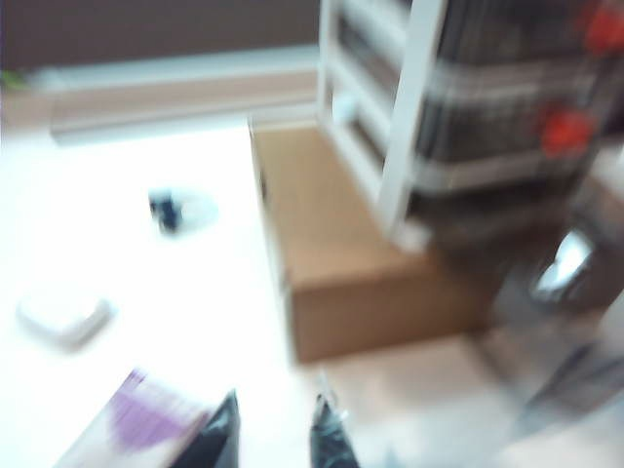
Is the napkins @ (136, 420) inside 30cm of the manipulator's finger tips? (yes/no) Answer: Yes.
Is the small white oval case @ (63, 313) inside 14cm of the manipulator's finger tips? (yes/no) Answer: No.
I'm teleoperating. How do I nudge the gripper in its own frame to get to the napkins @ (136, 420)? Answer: 8.8cm to the left, 11.8cm down, 9.1cm forward.
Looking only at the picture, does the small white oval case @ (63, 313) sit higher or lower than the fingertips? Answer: Higher.
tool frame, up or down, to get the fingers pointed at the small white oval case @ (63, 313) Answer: Down.
